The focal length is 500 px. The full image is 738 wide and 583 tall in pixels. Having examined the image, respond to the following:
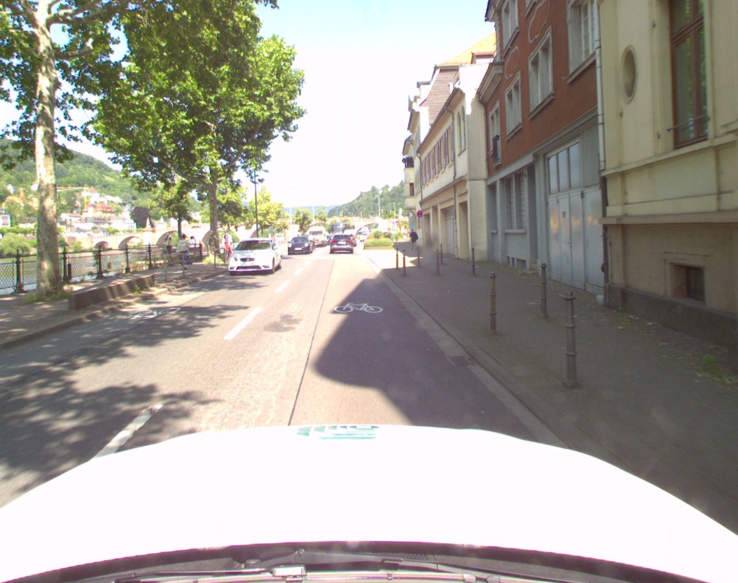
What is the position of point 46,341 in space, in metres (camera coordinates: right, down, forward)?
(-5.06, 0.76, 7.64)

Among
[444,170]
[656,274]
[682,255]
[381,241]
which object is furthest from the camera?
[381,241]

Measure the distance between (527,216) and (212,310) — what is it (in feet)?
34.2

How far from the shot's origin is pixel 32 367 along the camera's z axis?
238 inches

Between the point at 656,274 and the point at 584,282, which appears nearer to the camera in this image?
the point at 656,274

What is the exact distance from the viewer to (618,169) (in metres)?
8.35

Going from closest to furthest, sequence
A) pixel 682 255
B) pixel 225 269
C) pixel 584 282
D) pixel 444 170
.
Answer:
pixel 682 255 < pixel 584 282 < pixel 225 269 < pixel 444 170

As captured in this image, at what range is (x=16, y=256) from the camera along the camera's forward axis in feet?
46.5

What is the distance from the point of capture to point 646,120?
746 centimetres

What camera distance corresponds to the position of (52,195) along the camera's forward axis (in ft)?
39.1

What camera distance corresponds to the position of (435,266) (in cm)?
1979

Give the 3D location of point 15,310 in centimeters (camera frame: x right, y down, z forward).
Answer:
(-765, 40, 1046)

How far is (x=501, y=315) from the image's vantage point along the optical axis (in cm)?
873

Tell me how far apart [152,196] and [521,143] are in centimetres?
3051

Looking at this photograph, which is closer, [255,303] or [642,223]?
[642,223]

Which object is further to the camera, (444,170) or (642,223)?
(444,170)

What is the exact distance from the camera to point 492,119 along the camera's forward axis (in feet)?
69.6

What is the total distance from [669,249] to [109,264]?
779 inches

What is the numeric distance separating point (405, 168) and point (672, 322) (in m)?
45.3

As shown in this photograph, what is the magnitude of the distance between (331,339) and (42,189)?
30.6 ft

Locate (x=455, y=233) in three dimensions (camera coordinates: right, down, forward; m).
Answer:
(4.34, -3.01, 25.99)

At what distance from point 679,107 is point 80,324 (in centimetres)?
1030

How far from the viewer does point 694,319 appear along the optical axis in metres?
6.55
